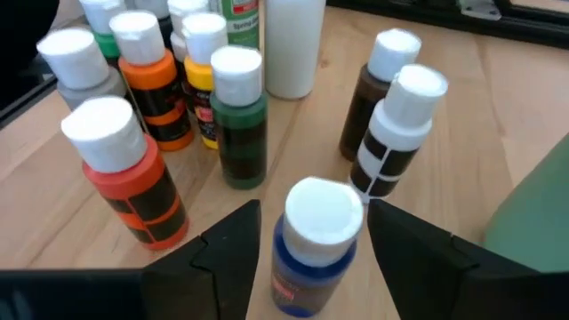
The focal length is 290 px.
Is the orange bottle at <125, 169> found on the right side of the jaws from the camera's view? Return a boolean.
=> False
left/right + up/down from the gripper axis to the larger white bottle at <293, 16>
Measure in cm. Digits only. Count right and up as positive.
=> -0.5, 8.3
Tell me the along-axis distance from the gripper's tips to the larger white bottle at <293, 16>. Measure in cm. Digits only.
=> 15.1
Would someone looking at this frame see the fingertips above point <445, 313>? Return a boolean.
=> True
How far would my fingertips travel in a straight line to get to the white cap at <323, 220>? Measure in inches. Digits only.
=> 0.6
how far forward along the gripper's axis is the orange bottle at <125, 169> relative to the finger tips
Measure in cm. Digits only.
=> 2.3
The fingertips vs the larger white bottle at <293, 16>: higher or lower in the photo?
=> Lower
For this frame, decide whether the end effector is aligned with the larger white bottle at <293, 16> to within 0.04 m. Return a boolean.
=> False
